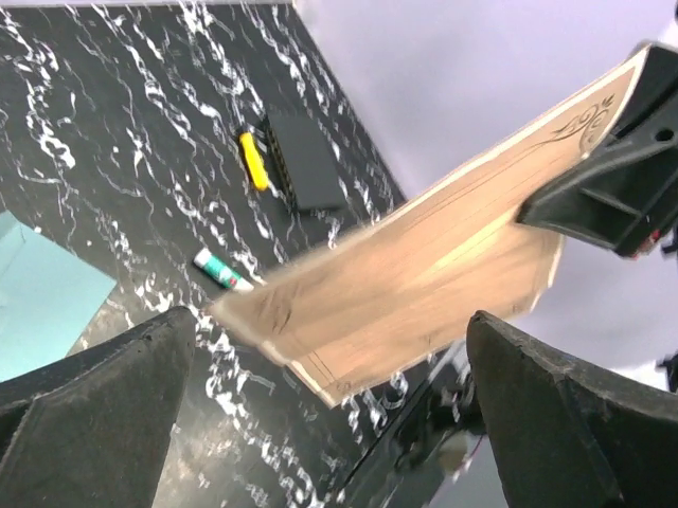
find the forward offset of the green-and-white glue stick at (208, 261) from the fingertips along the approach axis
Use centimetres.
27.1 centimetres forward.
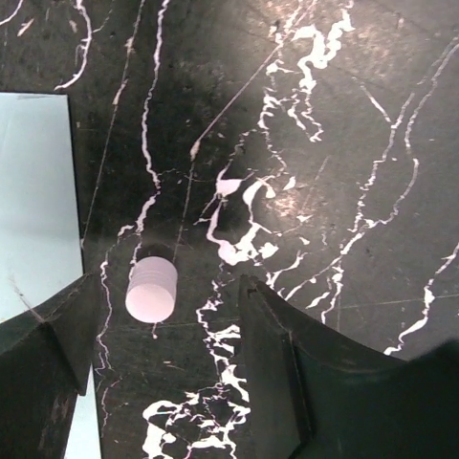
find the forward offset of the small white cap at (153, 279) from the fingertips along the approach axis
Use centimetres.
1.0 centimetres forward.
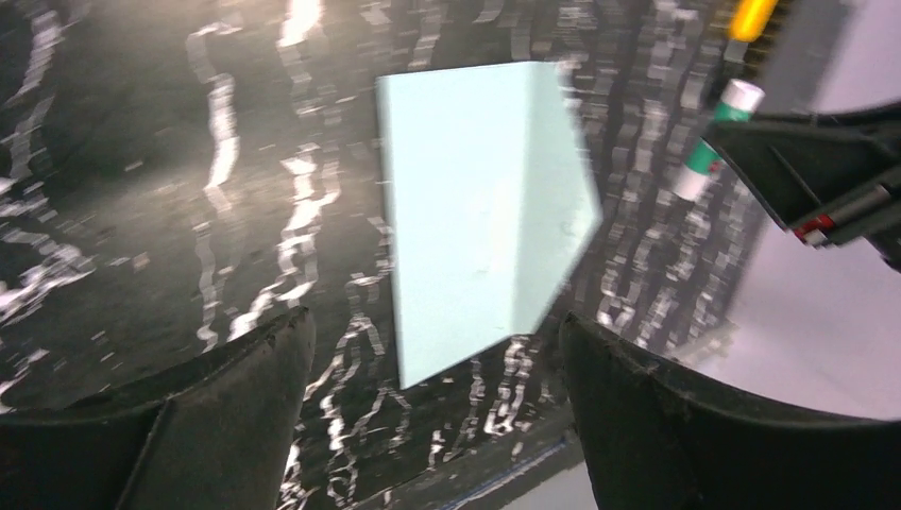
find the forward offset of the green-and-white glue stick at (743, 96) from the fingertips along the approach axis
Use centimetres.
17.6 centimetres forward.
